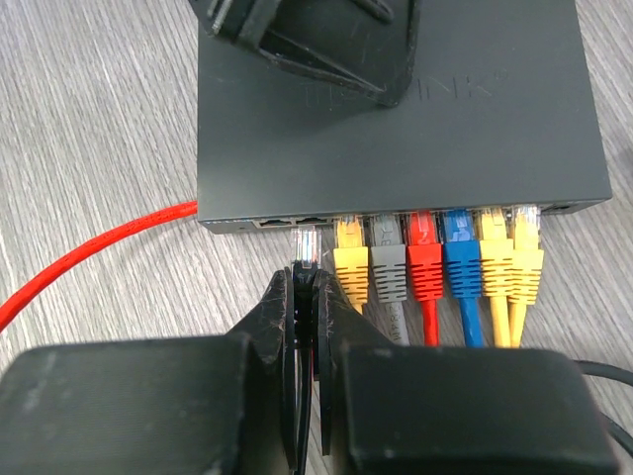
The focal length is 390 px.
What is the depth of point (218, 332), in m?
0.17
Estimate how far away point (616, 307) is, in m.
0.16
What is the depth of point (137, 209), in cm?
18.6
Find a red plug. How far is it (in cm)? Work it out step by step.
Position in the image: (422, 249)
Opposite edges: (410, 279), (442, 278)
Size in the image = √((442 − 410)² + (279 − 278)²) = 32 px
True size ≈ 1.2 cm
Depth = focal length × true size / size in the image = 390 × 1.2 / 32 = 14.6 cm
